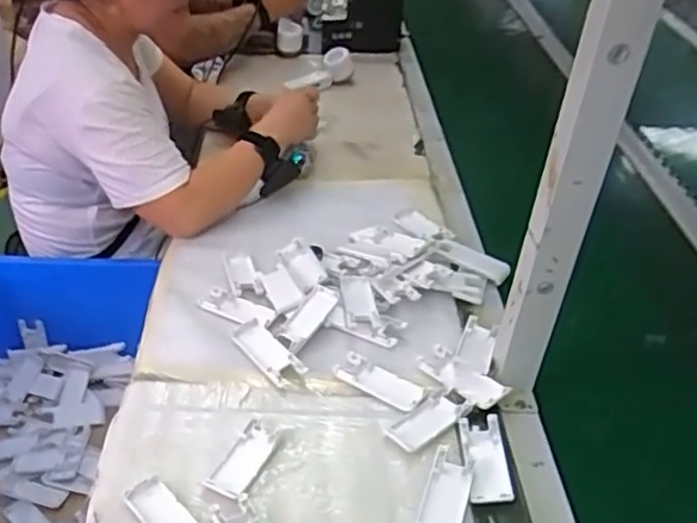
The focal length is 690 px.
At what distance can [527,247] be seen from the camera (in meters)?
0.712

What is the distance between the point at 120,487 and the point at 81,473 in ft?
1.179

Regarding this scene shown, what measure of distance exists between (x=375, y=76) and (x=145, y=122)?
2.226 feet

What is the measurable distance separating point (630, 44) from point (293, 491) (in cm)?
47.7

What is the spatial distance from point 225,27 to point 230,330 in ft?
2.804

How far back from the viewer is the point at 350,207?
1.102 meters

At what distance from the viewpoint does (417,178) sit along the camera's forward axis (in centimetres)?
117.4

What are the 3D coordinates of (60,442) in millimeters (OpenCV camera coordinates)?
(-437, 274, 977)

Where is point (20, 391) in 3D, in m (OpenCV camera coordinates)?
(-0.542, 0.213, 1.063)

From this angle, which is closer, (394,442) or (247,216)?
(394,442)

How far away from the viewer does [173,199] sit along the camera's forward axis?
40.48 inches

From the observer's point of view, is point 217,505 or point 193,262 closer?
point 217,505

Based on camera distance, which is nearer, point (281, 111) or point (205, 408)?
point (205, 408)

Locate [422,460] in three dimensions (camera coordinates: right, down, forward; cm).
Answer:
(7.2, 19.9, 69.2)

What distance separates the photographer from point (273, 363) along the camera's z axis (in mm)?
776

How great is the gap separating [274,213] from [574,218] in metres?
0.501

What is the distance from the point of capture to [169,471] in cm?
64.0

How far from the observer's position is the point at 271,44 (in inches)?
63.98

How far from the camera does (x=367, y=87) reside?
149.1cm

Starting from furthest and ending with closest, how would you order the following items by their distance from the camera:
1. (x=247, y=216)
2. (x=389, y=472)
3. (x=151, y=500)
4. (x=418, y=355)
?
(x=247, y=216) > (x=418, y=355) > (x=389, y=472) > (x=151, y=500)

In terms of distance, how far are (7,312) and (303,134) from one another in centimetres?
55.8

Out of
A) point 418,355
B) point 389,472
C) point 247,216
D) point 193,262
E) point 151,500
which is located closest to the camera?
point 151,500

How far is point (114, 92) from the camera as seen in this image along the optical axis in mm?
986
